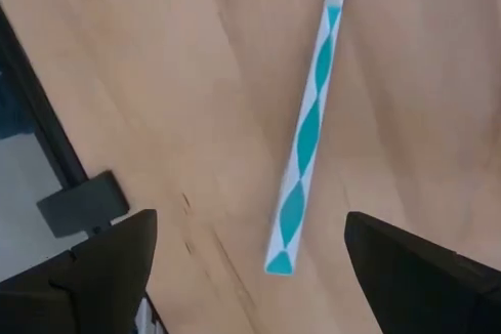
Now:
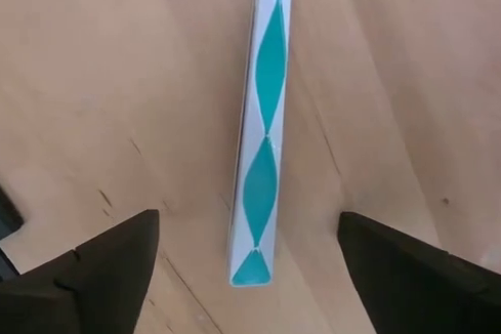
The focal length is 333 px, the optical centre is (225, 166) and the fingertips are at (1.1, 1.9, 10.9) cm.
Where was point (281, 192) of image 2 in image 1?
[306, 216]
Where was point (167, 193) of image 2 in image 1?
[228, 202]
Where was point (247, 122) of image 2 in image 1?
[288, 168]
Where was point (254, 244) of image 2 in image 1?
[284, 246]
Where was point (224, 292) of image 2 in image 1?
[259, 276]
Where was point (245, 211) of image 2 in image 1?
[280, 224]
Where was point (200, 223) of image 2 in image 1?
[248, 226]
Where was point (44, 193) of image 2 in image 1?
[146, 191]
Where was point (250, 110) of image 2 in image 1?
[291, 162]
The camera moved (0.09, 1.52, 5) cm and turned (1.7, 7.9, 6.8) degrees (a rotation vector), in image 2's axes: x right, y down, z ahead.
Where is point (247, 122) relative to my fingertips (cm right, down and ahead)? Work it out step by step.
In image 1: (288, 168)
Lens distortion: small
With the camera's turn undone = (288, 168) rotated by (-1.7, -7.9, -6.8) degrees = (242, 173)
Parallax in y = 173 − 122 = 51 px
Pixels from centre = 173 − 166 = 7 px
Depth = (focal length × move down − pixels from centre × move ahead) / parallax = (333 × 1.52 − 7 × 5) / 51 = (506.16 − 35) / 51 = 471.16 / 51 = 9.2 cm
Right of the camera = (x − centre x) × depth / focal length = (247 − 225) × 9.2 / 333 = 0.6 cm
Down from the camera = (y − centre y) × depth / focal length = (122 − 166) × 9.2 / 333 = -1.2 cm
From the fingertips = (right, down, depth) − fingertips = (0.6, -1.2, 9.2) − (1.1, 1.9, 10.9) = (-0.5, -3.1, -1.7) cm
If I closed now, would that point be between the fingertips? no
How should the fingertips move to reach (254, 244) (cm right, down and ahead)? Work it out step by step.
In image 1: (284, 246)
Lens distortion: small
With the camera's turn undone = (284, 246) rotated by (-1.7, -7.9, -6.8) degrees = (247, 250)
Parallax in x = 247 − 254 = -7 px, too small to triangulate
Depth ≈ 10.0 cm
Right of the camera = (x − centre x) × depth / focal length = (254 − 225) × 10.0 / 333 = 0.9 cm
Down from the camera = (y − centre y) × depth / focal length = (244 − 166) × 10.0 / 333 = 2.3 cm
From the fingertips = (right, down, depth) − fingertips = (0.9, 2.3, 10.0) − (1.1, 1.9, 10.9) = (-0.2, 0.4, -0.9) cm
If I closed now, would that point be between the fingertips? yes
